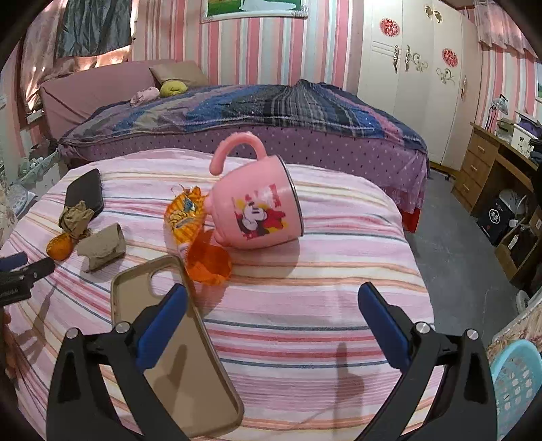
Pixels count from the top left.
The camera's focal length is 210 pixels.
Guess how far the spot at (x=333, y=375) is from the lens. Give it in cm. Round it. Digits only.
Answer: 10
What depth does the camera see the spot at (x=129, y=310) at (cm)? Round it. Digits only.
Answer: 13
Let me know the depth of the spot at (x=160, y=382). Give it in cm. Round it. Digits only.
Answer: 9
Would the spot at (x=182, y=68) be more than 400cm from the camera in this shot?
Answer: nope
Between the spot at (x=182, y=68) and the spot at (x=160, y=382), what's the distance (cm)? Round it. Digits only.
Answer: 284
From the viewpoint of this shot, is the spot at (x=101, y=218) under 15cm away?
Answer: nope
